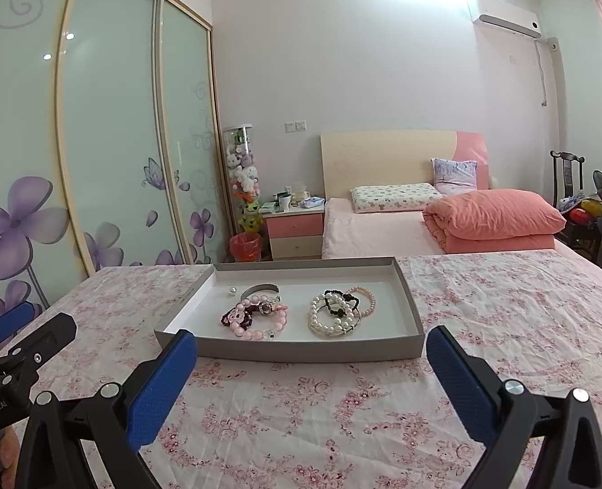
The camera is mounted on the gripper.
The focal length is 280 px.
How do the surface at 147,378 and the surface at 276,217 compare, which is closer to the camera? -> The surface at 147,378
Tell me if the surface at 227,411 is farther away than the surface at 216,140. Return a boolean. -> False
Report the depth value at the surface at 377,158. Use m. -> About 2.10 m
What's the depth to the surface at 439,428 in m? -> About 0.18 m
How far into the scene is the surface at 105,100, counting from the camera in m? -> About 0.95 m
